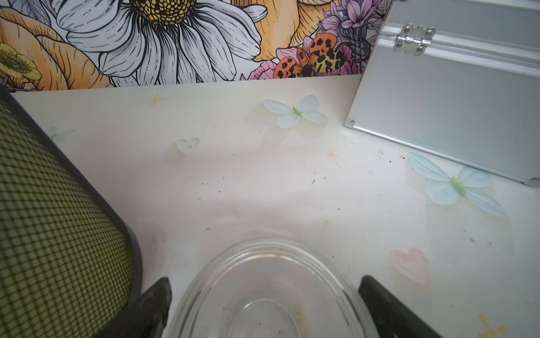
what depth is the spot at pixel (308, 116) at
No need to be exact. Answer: around 13 inches
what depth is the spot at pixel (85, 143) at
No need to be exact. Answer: around 10 inches
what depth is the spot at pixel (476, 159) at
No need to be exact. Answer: around 10 inches
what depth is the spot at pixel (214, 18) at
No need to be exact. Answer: around 12 inches
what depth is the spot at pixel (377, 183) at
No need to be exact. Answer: around 10 inches
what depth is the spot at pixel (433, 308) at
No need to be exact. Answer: around 6 inches
